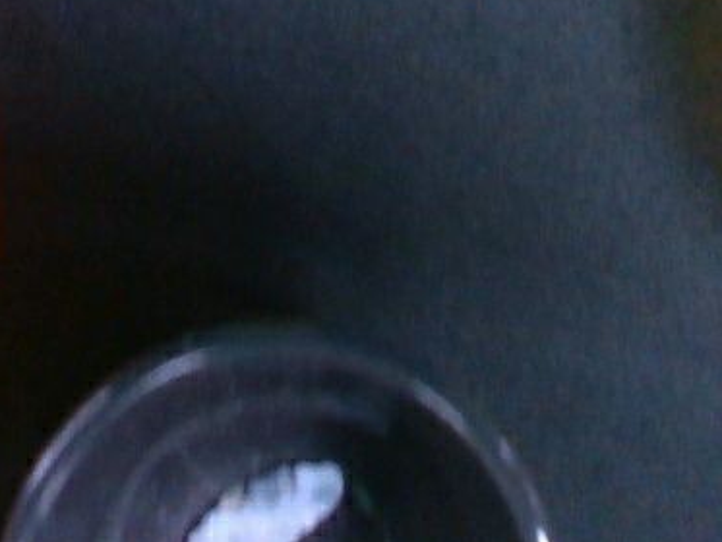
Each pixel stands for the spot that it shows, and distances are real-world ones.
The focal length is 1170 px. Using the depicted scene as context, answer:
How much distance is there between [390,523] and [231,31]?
0.077 metres

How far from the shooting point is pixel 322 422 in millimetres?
163

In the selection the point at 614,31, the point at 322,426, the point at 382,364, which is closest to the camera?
the point at 382,364

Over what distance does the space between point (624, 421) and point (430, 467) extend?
0.045 metres

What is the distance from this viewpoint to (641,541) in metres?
0.183

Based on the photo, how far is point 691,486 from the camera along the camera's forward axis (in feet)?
0.602

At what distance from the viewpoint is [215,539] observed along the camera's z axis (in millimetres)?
168

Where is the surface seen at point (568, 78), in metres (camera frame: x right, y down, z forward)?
(0.031, -0.029, 0.183)

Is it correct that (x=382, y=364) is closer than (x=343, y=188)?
Yes

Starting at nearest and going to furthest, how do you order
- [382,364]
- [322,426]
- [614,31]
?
[382,364]
[322,426]
[614,31]

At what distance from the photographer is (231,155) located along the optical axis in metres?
0.180

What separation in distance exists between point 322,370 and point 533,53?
0.065m

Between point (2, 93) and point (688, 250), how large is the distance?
10.7 centimetres

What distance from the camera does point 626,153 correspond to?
18.4 cm

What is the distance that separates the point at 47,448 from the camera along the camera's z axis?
133 mm

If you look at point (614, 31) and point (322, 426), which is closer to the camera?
point (322, 426)

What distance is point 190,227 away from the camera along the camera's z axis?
0.588ft

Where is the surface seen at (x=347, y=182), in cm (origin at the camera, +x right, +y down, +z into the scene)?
(-0.2, -1.4, 18.1)

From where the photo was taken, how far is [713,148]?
184 mm

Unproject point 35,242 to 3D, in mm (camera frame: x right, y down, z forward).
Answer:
(-50, -4, 177)

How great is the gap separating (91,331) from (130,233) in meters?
0.016

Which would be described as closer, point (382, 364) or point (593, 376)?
point (382, 364)
